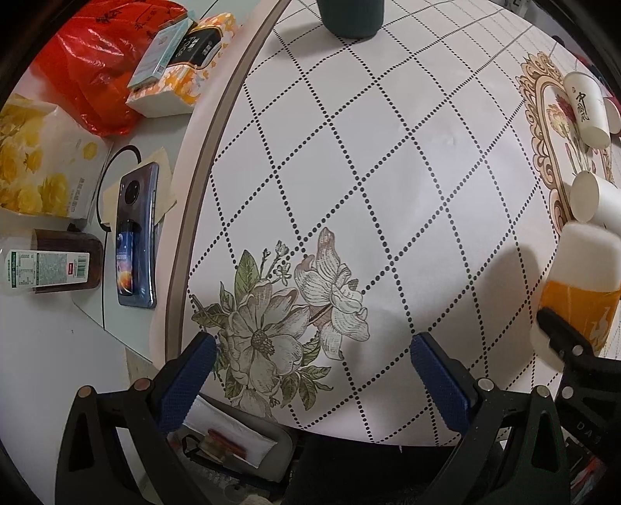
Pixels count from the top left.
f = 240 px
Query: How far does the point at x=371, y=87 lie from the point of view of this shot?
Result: Measured from the camera, the point at x=371, y=87 is 16.4 centimetres away.
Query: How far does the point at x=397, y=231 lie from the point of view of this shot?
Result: Measured from the camera, the point at x=397, y=231 is 16.3 centimetres away.
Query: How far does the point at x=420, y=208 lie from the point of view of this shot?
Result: Measured from the camera, the point at x=420, y=208 is 16.0 centimetres away.
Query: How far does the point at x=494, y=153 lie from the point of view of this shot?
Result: Measured from the camera, the point at x=494, y=153 is 14.4 centimetres away.
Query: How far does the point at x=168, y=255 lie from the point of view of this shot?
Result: Measured from the camera, the point at x=168, y=255 is 20.1 centimetres away.
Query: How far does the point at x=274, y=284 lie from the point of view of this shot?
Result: Measured from the camera, the point at x=274, y=284 is 18.0 centimetres away.
